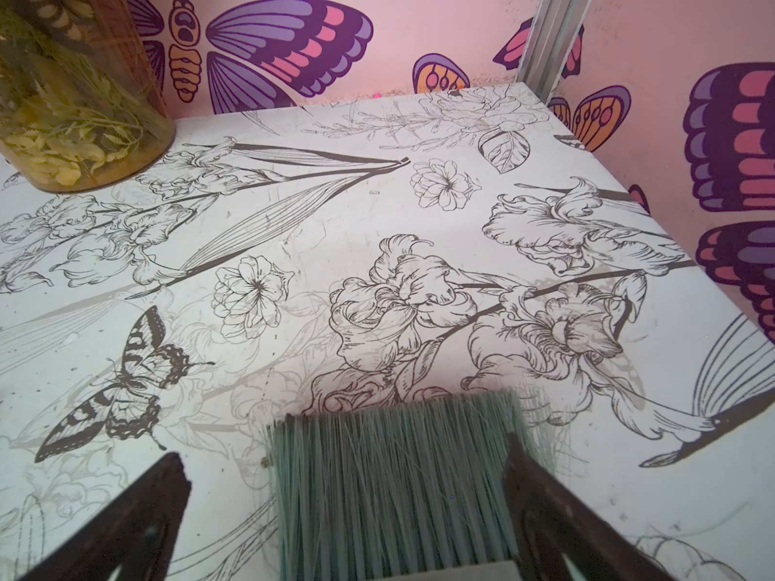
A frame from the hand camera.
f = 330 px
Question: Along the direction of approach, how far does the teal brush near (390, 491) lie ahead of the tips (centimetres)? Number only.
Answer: 2.8

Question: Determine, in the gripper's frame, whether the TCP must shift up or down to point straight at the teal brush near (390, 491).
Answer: down

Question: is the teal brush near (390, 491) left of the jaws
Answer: No.

